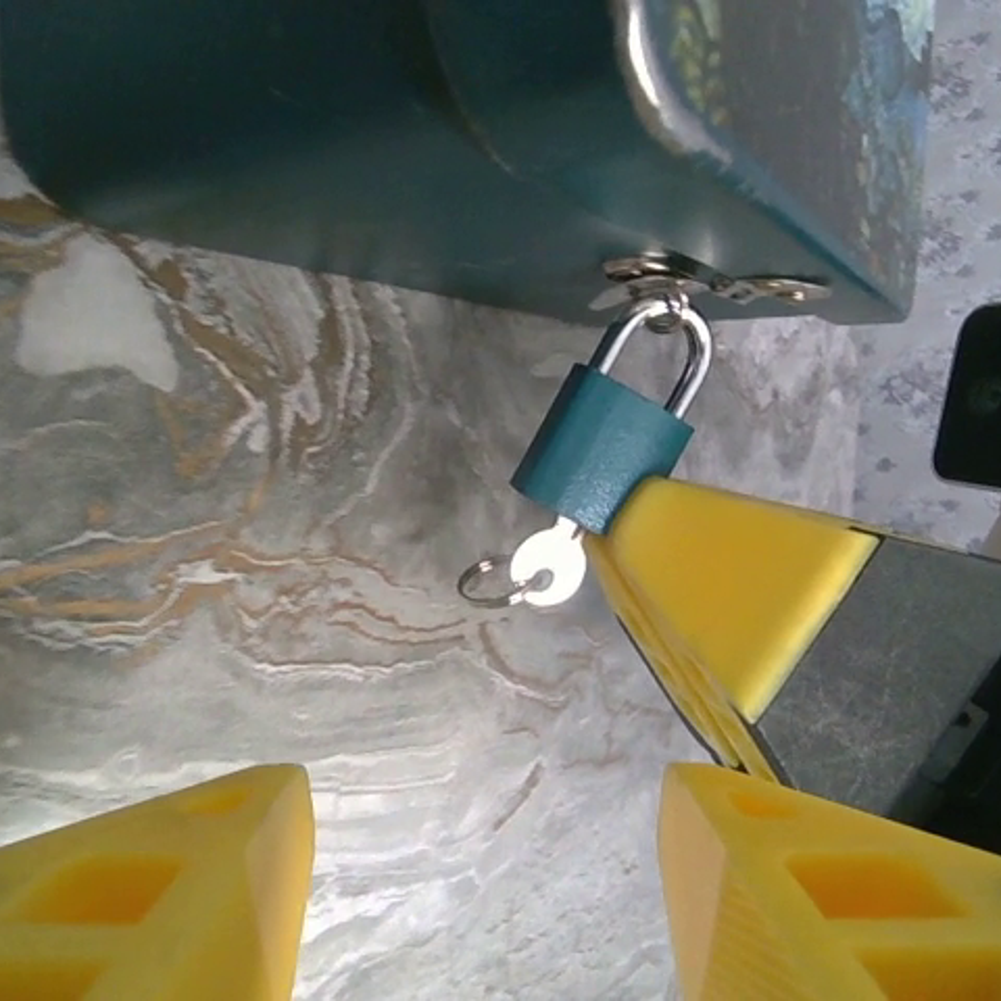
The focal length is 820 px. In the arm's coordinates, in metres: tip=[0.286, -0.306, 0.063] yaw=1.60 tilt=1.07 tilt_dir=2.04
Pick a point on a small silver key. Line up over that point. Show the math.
Small silver key: pixel (551, 564)
Spot straight below the gripper: (200, 733)
Gap right in the image: about 0.054 m
Gap up in the image: about 0.020 m
Image right, in the arm's axes = (cos(yaw), sin(yaw)) = (cos(1.60), sin(1.60)) = (-0.029, 1.000)
Image up, in the arm's axes = (-sin(yaw), cos(yaw)) = (-1.000, -0.029)
Move = gap right * image right + gap up * image up = 0.054 * (-0.029, 1.000) + 0.020 * (-1.000, -0.029) = (-0.022, 0.053) m
New position = tip + move = (0.286, -0.306) + (-0.022, 0.053) = (0.264, -0.253) m
Length of the move = sqrt((-0.022)^2 + 0.053^2) = 0.057 m
Lined up to begin with (within 0.02 m)? 0.057 >= 0.02, so no
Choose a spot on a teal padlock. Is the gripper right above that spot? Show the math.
Teal padlock: pixel (605, 443)
Spot straight below the gripper: (200, 733)
Gap right in the image: about 0.049 m
Gap up in the image: about 0.043 m
Image right, in the arm's axes = (cos(yaw), sin(yaw)) = (cos(1.60), sin(1.60)) = (-0.029, 1.000)
Image up, in the arm's axes = (-sin(yaw), cos(yaw)) = (-1.000, -0.029)
Move = gap right * image right + gap up * image up = 0.049 * (-0.029, 1.000) + 0.043 * (-1.000, -0.029) = (-0.044, 0.048) m
New position = tip + move = (0.286, -0.306) + (-0.044, 0.048) = (0.242, -0.258) m
Length of the move = sqrt((-0.044)^2 + 0.048^2) = 0.065 m
Lined up (within 0.02 m)? 0.065 >= 0.02, so no
